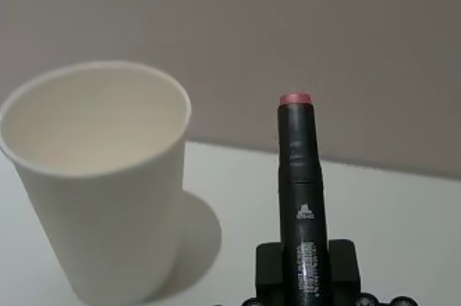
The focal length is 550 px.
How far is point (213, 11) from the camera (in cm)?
34.7
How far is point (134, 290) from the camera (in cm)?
29.1
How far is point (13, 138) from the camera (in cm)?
25.6
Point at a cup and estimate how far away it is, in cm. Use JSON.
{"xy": [107, 196], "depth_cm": 23.7}
